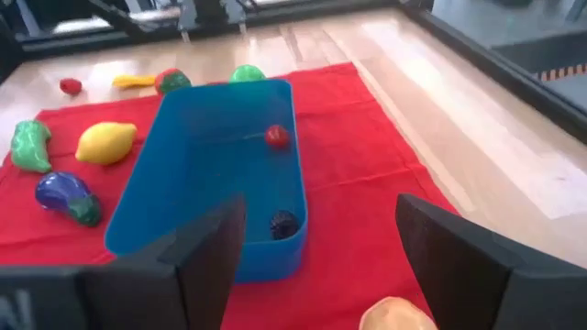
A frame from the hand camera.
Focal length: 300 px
If a robot misplaced the lemon located at 105,145 onto the tan potato located at 392,315's location, which direction in the image fixes it, left or right?
[A] right
[B] left
[B]
If the camera image is displayed rotated a half-turn, which side, right or left, would the lemon located at 105,145 be on relative to the red round fruit located at 276,134?
[A] left
[B] right
[B]
Suppose we store range-from-camera for the lemon located at 105,145 and the tan potato located at 392,315. Which gets the maximum of the two ranges, the tan potato located at 392,315 or the lemon located at 105,145?
[A] the lemon
[B] the tan potato
[A]
Someone ordered these by distance from the lens, farthest first: the red round fruit located at 276,134, then the tan potato located at 392,315. Is that correct or wrong?
[A] wrong
[B] correct
[B]
If a gripper carried one of them right in front of its camera, which would leave more of the scene visible, the red round fruit located at 276,134 or the lemon located at 105,145?
[A] the lemon
[B] the red round fruit
[B]
Should someone behind the camera, looking the same way, grab the tan potato located at 392,315 with their left or right hand to avoid reaching across their body?
[A] right
[B] left
[A]
